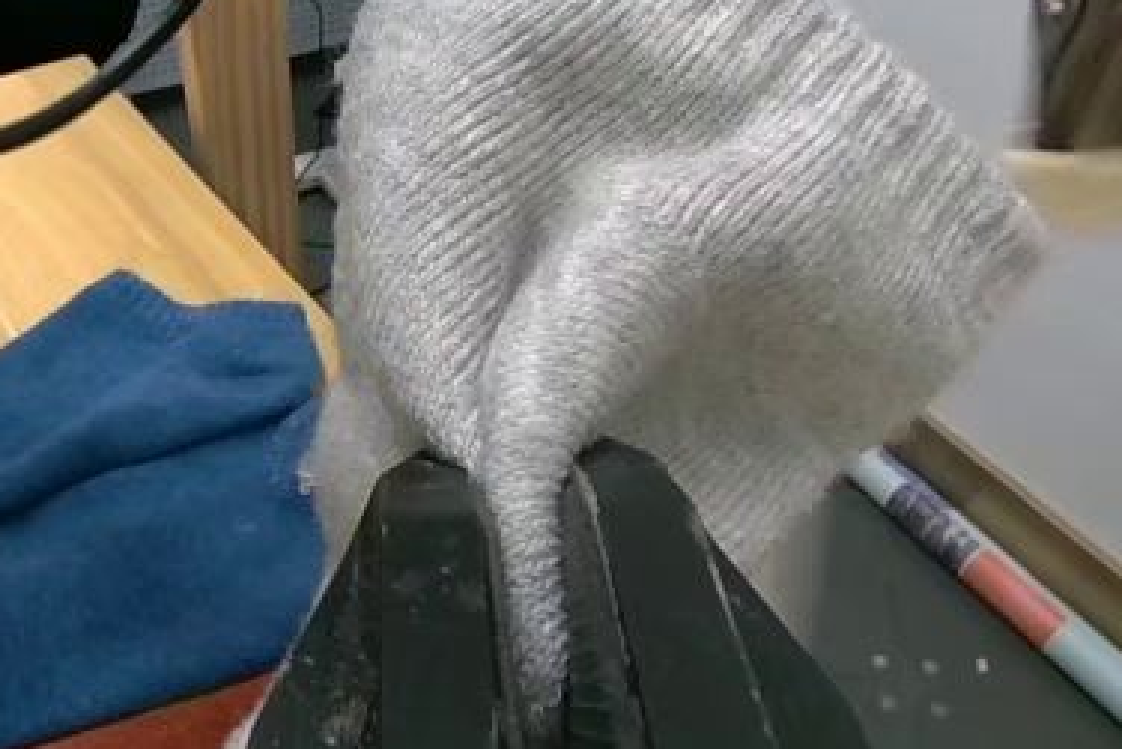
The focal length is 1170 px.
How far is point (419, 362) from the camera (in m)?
0.094
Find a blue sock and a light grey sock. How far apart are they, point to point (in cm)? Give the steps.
Blue sock: pixel (129, 377), depth ≈ 38.8 cm
Light grey sock: pixel (660, 213), depth ≈ 9.4 cm
Difference across the image ≈ 11.4 cm
Depth difference = 38.8 - 9.4 = 29.4 cm
Straight-line distance = sqrt(difference across the image^2 + depth difference^2) = sqrt(11.4^2 + 29.4^2) = 31.5 cm
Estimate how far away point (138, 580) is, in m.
0.325
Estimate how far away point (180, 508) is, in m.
0.346
